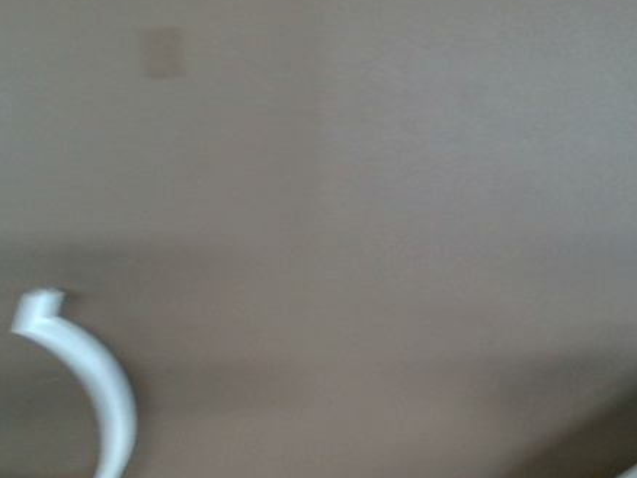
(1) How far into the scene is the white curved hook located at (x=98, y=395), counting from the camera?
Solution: 374 mm.
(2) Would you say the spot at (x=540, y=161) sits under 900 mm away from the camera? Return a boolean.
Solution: True
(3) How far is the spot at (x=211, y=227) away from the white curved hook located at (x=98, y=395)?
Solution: 139 mm.
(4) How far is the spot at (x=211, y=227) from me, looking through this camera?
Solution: 373 mm.
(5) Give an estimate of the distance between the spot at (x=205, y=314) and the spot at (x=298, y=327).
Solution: 64 mm.
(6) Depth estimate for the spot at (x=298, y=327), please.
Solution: 388 mm.
